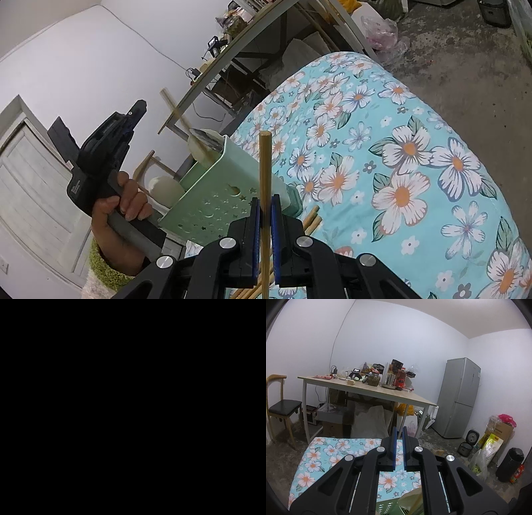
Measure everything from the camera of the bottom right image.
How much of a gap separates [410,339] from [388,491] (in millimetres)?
2295

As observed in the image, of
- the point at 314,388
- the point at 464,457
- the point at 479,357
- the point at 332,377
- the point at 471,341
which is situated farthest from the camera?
the point at 471,341

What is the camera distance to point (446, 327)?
1.865 m

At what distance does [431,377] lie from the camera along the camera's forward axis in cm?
212.2

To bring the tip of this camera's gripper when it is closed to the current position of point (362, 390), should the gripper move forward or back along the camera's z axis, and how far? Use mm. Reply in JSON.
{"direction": "forward", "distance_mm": 555}

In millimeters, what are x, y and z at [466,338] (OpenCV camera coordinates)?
(1926, -1911, 2013)

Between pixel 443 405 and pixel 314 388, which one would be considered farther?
pixel 443 405

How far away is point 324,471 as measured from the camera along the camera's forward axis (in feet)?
0.705

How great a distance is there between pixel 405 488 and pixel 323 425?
98.7cm

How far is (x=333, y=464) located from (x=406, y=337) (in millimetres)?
2271

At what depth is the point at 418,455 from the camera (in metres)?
0.073

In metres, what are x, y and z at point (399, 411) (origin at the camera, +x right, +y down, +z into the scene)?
(0.006, 0.113, 1.734)

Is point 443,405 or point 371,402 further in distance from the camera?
point 443,405

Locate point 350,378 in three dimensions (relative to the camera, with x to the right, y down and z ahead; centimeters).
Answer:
(-58.5, -31.7, 110.3)

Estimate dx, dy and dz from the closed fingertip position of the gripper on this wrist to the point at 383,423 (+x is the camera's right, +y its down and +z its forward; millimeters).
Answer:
(-211, 206, 1204)

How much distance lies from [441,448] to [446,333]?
2.597m

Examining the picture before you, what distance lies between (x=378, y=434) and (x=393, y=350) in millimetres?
1566

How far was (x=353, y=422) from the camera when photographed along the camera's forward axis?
3.393ft

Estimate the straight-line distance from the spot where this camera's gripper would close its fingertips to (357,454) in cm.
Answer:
33.5

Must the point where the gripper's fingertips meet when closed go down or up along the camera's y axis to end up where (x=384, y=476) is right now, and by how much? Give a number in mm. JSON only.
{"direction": "down", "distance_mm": 218}

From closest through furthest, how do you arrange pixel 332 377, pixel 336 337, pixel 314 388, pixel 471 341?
pixel 332 377 → pixel 314 388 → pixel 336 337 → pixel 471 341

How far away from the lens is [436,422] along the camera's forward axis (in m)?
2.122

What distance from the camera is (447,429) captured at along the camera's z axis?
1772 mm

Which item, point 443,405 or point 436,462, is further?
point 443,405

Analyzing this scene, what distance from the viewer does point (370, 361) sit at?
180.7cm

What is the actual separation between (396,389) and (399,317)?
1.810 meters

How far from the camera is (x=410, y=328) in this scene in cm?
176.2
